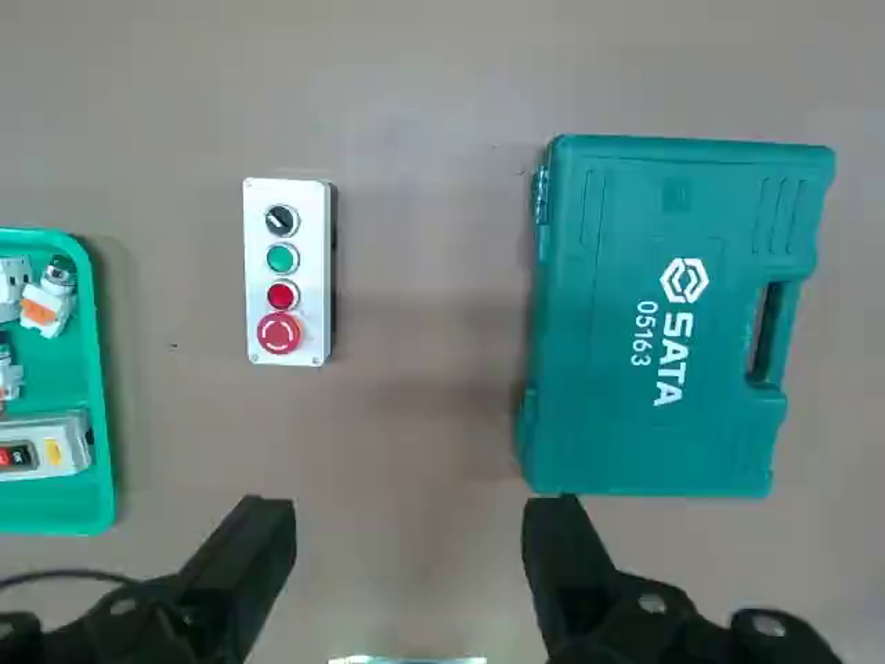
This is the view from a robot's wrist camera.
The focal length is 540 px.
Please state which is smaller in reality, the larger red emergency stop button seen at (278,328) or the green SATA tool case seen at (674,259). The larger red emergency stop button
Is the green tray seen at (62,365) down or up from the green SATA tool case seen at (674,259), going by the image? Down
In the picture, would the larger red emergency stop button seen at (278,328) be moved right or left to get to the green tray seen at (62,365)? Left
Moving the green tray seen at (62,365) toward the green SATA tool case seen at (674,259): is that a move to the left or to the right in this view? Right
